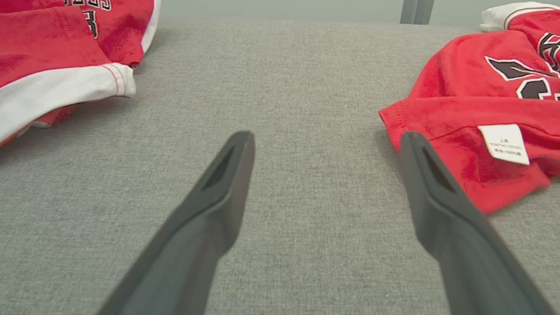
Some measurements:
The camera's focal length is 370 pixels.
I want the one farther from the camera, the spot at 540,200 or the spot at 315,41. spot at 315,41
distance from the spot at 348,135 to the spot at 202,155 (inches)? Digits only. 4.2
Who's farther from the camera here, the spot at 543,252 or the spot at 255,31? spot at 255,31
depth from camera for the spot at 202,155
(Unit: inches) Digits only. 10.3
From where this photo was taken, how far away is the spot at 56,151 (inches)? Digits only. 10.6
